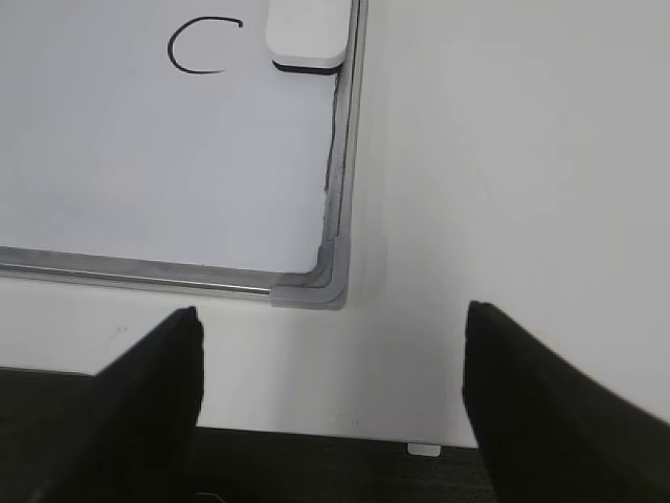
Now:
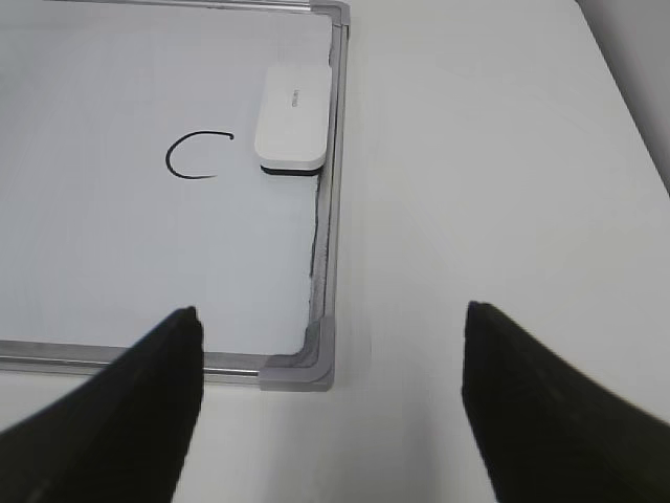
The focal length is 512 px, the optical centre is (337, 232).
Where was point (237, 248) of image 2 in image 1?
[247, 156]
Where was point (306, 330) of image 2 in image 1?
[319, 249]
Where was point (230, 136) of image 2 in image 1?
[239, 23]
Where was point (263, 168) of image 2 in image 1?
[275, 64]
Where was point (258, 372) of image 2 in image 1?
[269, 290]
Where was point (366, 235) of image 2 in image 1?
[387, 145]
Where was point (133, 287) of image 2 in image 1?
[138, 195]
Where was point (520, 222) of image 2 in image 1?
[558, 135]
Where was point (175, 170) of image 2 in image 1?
[177, 62]
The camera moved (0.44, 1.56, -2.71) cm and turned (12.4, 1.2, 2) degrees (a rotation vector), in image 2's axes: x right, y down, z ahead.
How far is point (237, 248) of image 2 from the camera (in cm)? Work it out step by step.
Match in image 1: (247, 156)
Lens distortion: small
With the camera's turn undone = (247, 156) rotated by (-12.4, -1.2, -2) degrees = (236, 271)
Disparity in y = 271 - 248 = 23 px
Pixels from centre = 271 - 232 = 39 px
Depth = (focal length * move down - pixels from centre * move ahead) / disparity = (512 * 1.56 - 39 * (-2.71)) / 23 = (798.72 - (-105.69)) / 23 = 904.41 / 23 = 39.3 cm
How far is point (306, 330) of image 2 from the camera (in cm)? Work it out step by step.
Match in image 1: (319, 249)
Lens distortion: small
With the camera's turn undone = (319, 249) rotated by (-12.4, -1.2, -2) degrees = (310, 363)
Disparity in y = 363 - 330 = 33 px
Pixels from centre = 363 - 232 = 131 px
Depth = (focal length * move down - pixels from centre * move ahead) / disparity = (512 * 1.56 - 131 * (-2.71)) / 33 = (798.72 - (-355.01)) / 33 = 1153.73 / 33 = 35.0 cm
